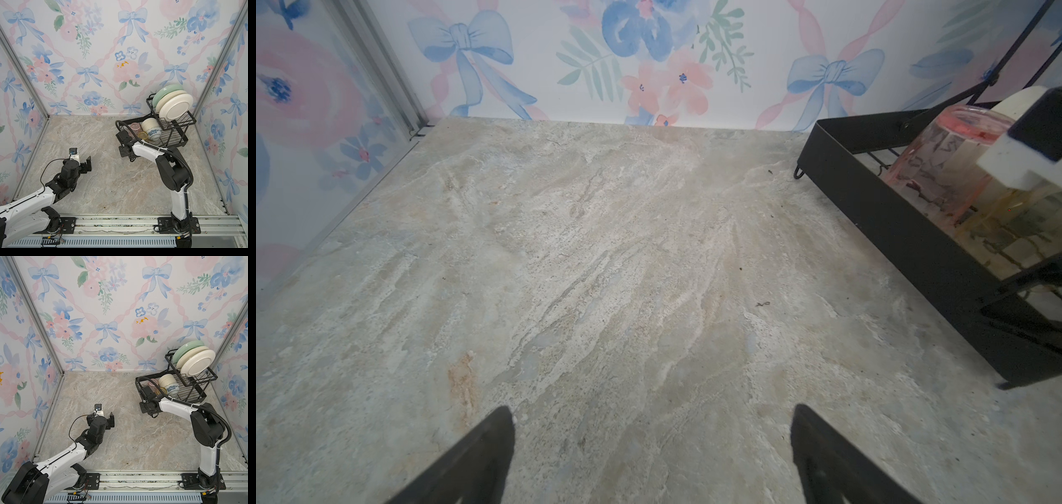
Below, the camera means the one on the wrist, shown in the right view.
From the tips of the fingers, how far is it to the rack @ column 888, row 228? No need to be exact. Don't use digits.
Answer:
three hundred three millimetres
